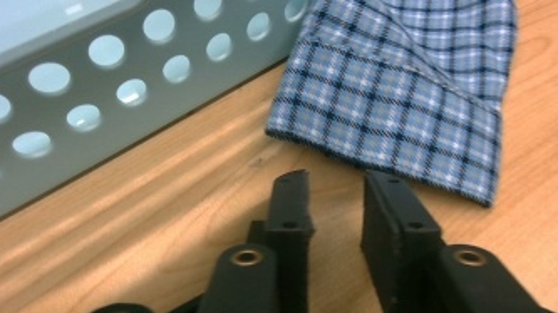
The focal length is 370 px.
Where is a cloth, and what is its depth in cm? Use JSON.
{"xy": [396, 77], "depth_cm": 12.1}
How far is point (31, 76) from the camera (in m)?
0.088
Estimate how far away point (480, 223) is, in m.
0.116
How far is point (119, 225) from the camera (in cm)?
11.6
